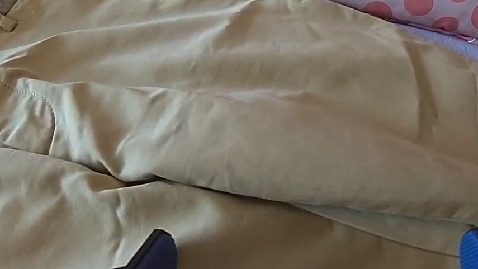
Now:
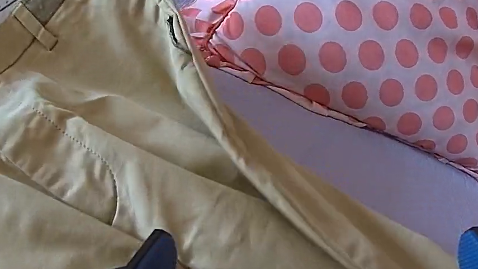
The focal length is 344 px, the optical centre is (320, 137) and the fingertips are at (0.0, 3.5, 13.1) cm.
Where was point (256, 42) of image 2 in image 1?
out of view
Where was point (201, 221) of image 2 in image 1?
[135, 126]
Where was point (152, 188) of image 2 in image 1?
[86, 107]
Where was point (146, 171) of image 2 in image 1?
[81, 93]
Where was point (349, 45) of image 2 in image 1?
out of view
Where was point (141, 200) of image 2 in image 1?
[75, 120]
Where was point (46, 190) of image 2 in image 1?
out of view
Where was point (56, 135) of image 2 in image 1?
[5, 93]
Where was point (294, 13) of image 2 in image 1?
out of view
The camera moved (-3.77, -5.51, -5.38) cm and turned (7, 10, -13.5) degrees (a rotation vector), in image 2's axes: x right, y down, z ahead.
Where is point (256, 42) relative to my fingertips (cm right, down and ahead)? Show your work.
In image 1: out of view, so can't triangulate
Estimated depth ~ 32.1 cm
Right of the camera ~ -6.2 cm
Down from the camera ~ -9.3 cm
Offset = (right, down, depth) - fingertips = (-6.2, -9.3, 32.1) - (0.0, 3.5, 13.1) = (-6.2, -12.8, 19.0) cm
Between the fingers? no
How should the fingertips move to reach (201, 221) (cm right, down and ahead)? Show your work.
In image 1: (135, 126)
Lens distortion: significant, but it mostly cancels in the depth
Without the rotation = (135, 126) rotated by (-7, -10, 13.5) degrees = (54, 113)
Disparity in x = 54 - 201 = -147 px
Pixels from centre = 54 - 320 = -266 px
Depth = (focal length * move right - pixels from centre * move ahead) / disparity = (344 * (-3.77) - (-266) * (-5.38)) / (-147) = (-1296.88 - 1431.08) / (-147) = -2727.96 / (-147) = 18.6 cm
Right of the camera ~ -6.8 cm
Down from the camera ~ 4.8 cm
Offset = (right, down, depth) - fingertips = (-6.8, 4.8, 18.6) - (0.0, 3.5, 13.1) = (-6.8, 1.3, 5.5) cm
Between the fingers? no
